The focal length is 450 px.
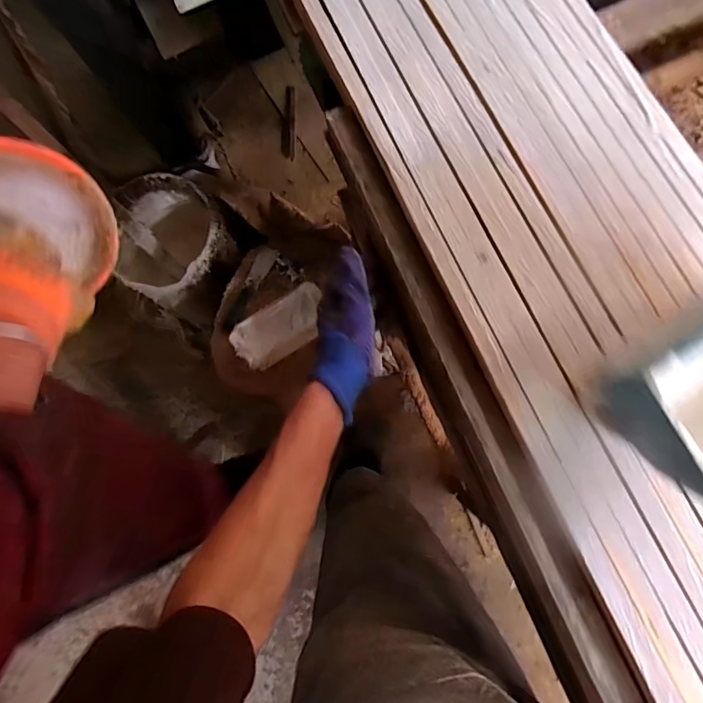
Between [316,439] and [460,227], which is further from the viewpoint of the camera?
[460,227]

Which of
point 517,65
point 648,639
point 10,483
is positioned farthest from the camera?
point 517,65

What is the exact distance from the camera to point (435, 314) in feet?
1.515

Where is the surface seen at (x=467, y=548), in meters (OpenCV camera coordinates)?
(0.305, 0.516, 1.184)

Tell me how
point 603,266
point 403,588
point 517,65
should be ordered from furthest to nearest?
1. point 403,588
2. point 517,65
3. point 603,266

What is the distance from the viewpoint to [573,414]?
39.6cm

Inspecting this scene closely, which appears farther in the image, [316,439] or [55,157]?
[55,157]

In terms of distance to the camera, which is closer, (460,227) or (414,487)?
(460,227)

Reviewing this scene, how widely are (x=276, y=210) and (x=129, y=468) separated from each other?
85.4cm

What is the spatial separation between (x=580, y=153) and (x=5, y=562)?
23.12 inches

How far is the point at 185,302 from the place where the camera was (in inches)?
43.11

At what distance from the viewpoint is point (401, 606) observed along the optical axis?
55.8 centimetres

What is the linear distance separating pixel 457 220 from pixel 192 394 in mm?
1120

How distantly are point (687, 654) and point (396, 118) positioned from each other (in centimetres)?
54.9

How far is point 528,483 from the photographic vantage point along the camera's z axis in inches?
16.48

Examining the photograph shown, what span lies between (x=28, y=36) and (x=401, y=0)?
1.045 meters

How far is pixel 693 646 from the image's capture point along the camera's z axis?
349 millimetres

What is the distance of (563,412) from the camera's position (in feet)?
1.306

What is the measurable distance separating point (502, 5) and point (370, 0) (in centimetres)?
15.3

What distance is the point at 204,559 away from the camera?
0.353 metres

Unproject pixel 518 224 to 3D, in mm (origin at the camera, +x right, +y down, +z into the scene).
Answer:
(164, -125, 444)

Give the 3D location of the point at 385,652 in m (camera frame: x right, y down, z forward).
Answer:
(0.032, 0.282, 0.423)

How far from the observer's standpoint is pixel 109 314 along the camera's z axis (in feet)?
4.479
